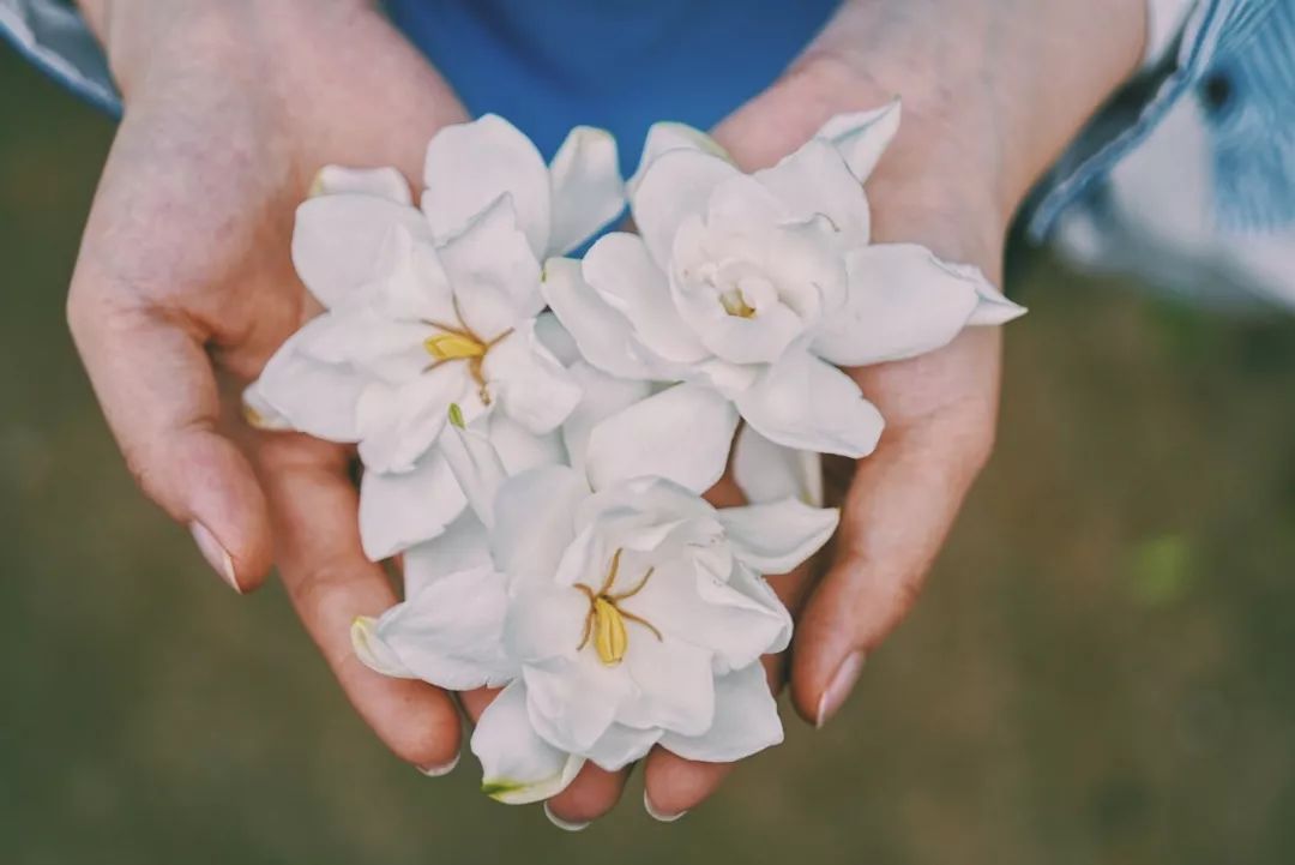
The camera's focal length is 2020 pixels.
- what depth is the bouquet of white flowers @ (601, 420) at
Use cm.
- Roughly 38.4 cm
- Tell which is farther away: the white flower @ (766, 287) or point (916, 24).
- Point (916, 24)
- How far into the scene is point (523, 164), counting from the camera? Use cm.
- Roughly 39.9 cm
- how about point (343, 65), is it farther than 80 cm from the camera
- No
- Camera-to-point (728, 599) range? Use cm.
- Roughly 36.1 cm
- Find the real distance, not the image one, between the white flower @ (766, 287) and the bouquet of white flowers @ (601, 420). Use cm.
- Roughly 4.0 cm
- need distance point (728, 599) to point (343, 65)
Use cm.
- Roughly 15.6 cm
